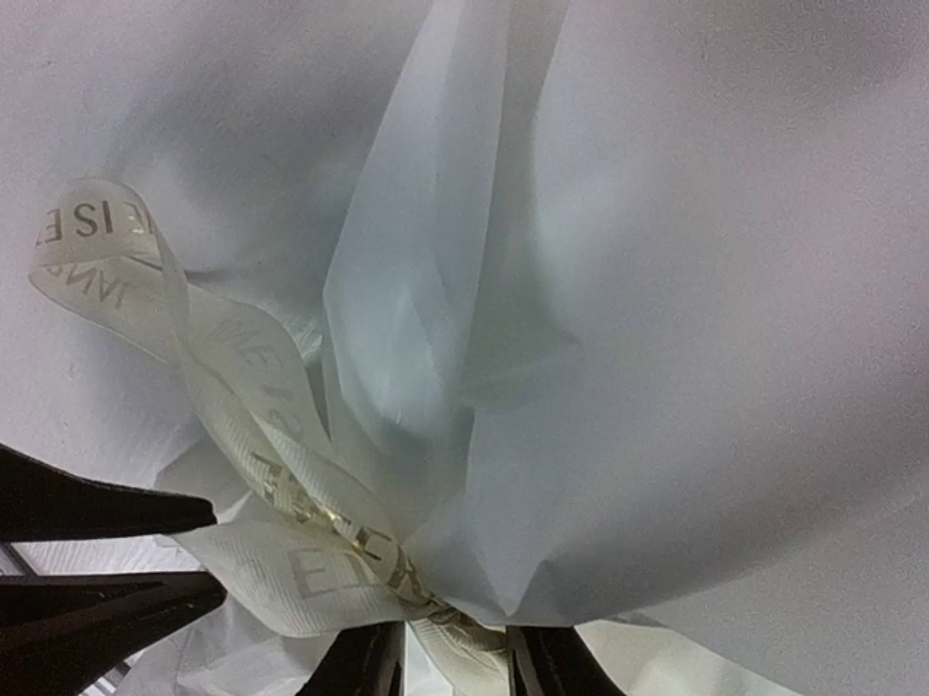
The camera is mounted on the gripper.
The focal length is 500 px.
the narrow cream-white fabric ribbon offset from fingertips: Left 24 millimetres, up 16 millimetres and back 6 millimetres
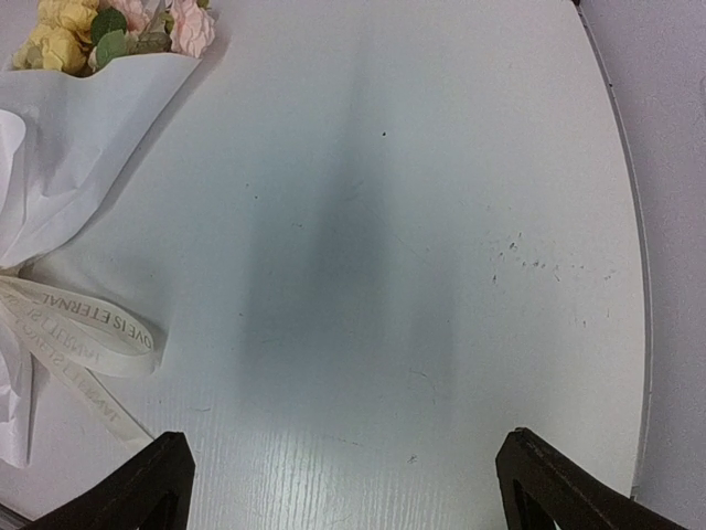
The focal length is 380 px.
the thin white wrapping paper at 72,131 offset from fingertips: Left 209 millimetres, up 78 millimetres and forward 186 millimetres
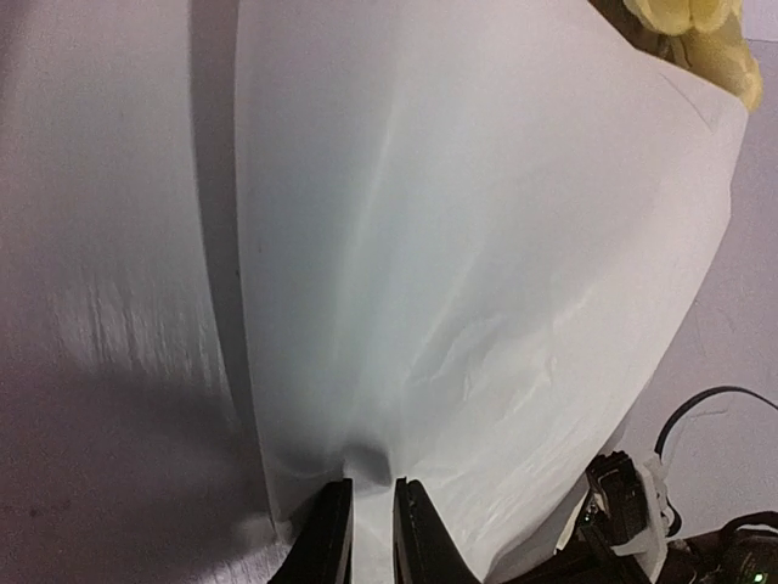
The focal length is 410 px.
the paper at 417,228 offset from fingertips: Right 9 millimetres, up 56 millimetres and forward 34 millimetres
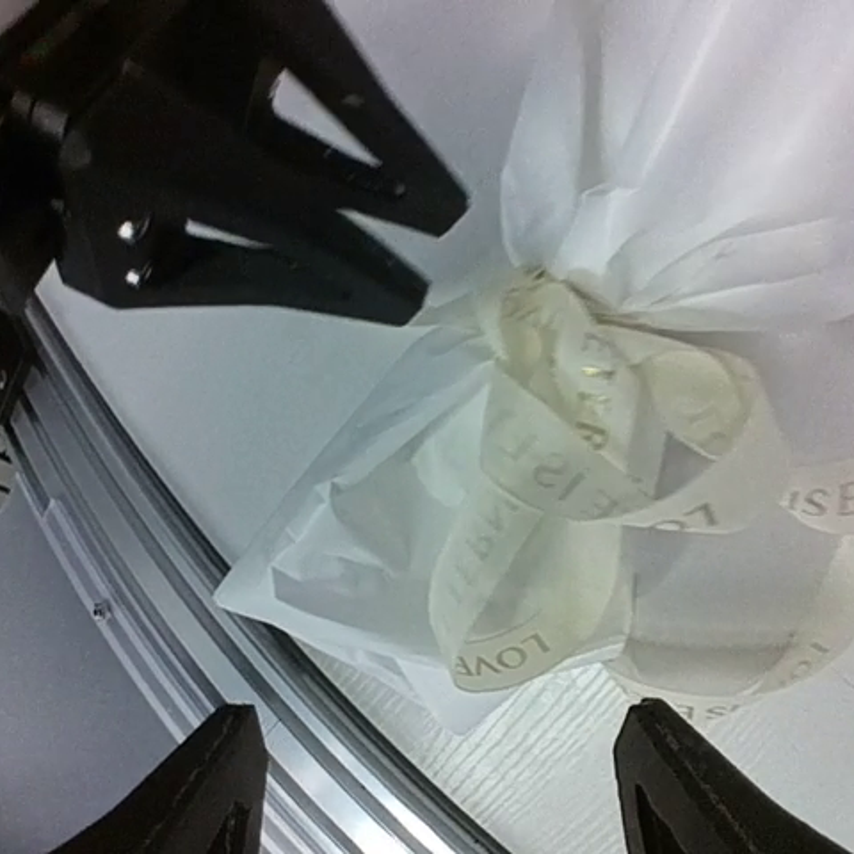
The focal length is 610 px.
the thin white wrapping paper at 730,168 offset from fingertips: Right 76 millimetres, up 87 millimetres and forward 97 millimetres
